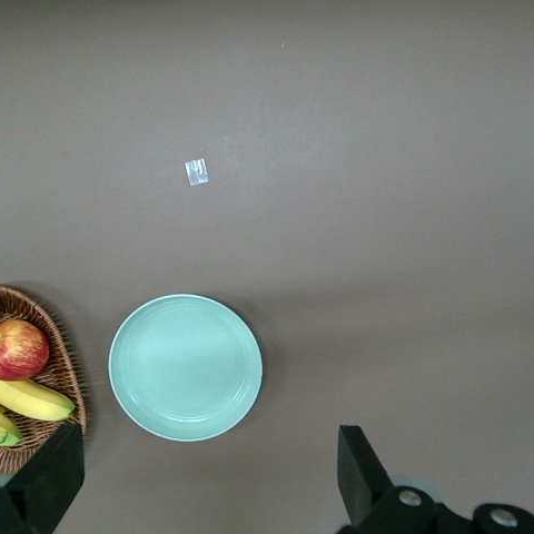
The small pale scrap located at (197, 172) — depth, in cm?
54.7cm.

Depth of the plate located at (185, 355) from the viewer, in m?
I'd estimate 0.575m.

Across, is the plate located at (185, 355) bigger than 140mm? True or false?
True

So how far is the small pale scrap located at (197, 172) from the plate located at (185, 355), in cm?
It comes to 23.9cm.

